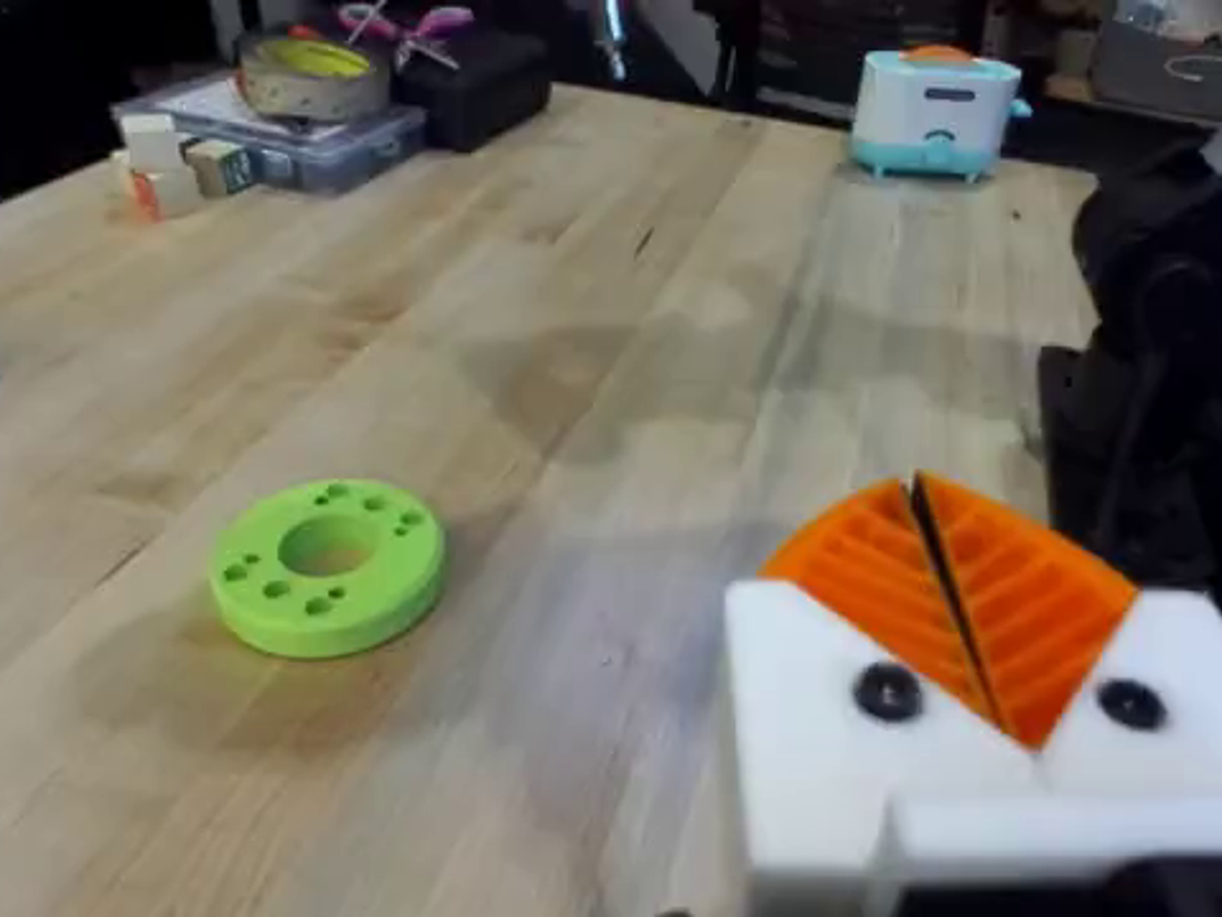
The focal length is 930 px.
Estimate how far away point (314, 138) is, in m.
0.68
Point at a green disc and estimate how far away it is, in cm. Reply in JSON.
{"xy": [329, 556], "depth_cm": 38.5}
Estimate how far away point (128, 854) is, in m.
0.28
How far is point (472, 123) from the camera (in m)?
0.77
